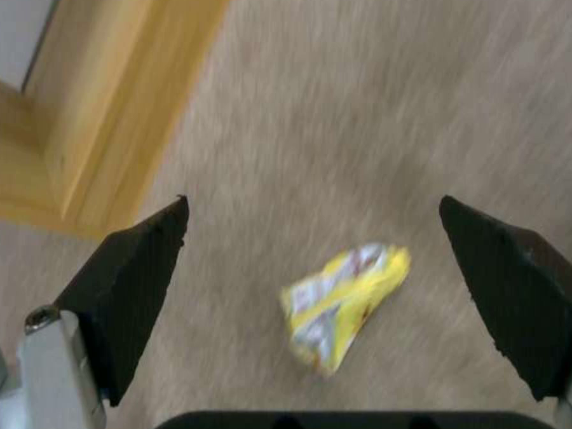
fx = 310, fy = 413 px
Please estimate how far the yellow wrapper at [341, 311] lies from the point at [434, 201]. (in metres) 0.098 metres
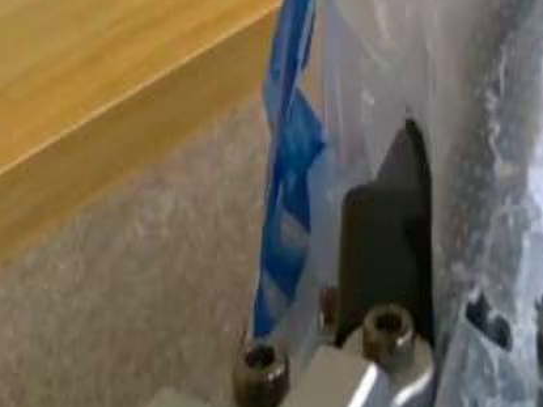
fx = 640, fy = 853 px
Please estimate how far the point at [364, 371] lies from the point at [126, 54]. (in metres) 0.318 metres
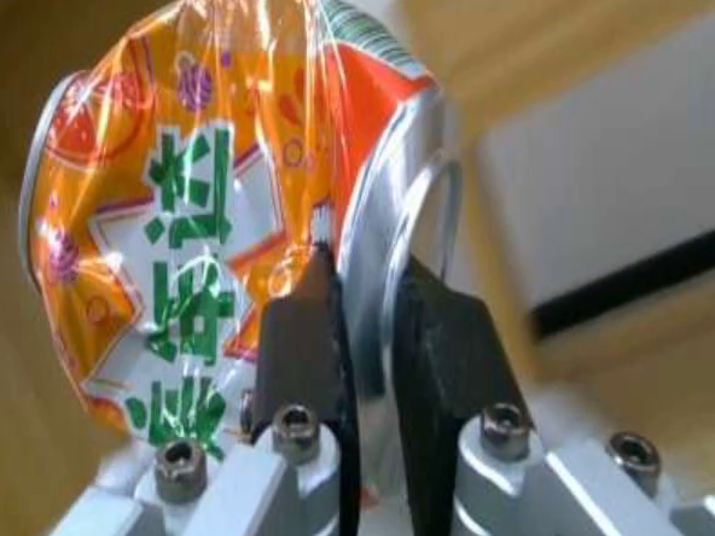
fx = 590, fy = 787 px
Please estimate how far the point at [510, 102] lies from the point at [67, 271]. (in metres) 0.321 metres
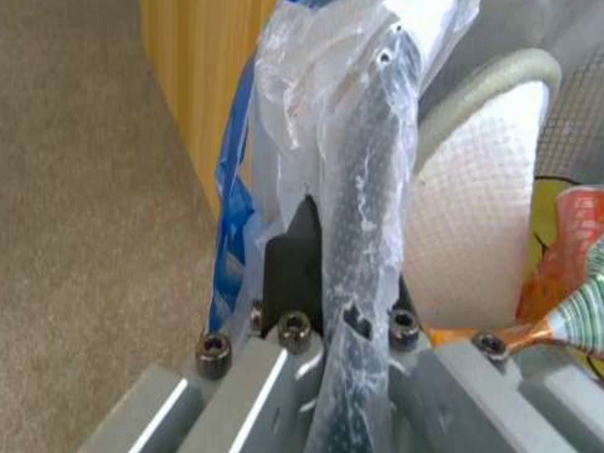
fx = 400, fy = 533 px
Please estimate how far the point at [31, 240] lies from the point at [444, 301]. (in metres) 0.501 metres
